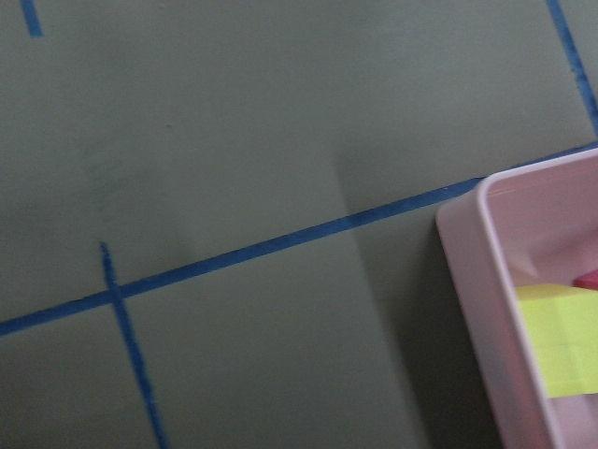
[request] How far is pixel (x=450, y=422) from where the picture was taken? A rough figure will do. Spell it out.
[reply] three hundred twenty-eight millimetres
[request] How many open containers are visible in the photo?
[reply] One
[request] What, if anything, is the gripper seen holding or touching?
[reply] Nothing; no gripper is visible
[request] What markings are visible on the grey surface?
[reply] Blue lines
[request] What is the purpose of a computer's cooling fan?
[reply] It moves air to carry heat away from the computer's components.
